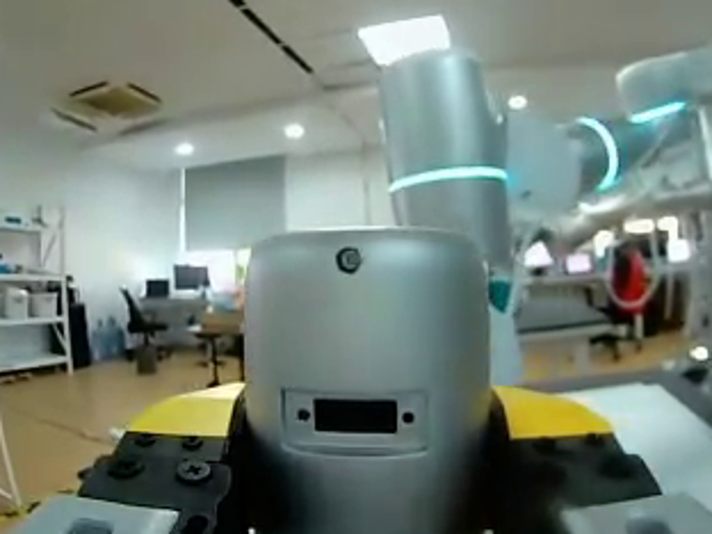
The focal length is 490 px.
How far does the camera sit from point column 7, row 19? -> 88.7 in
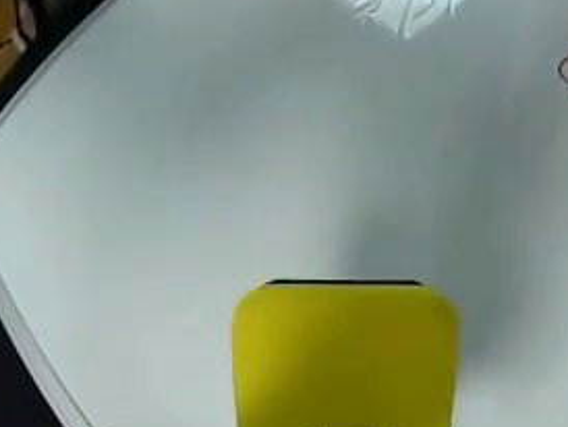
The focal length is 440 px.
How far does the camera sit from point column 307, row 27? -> 9.9 in
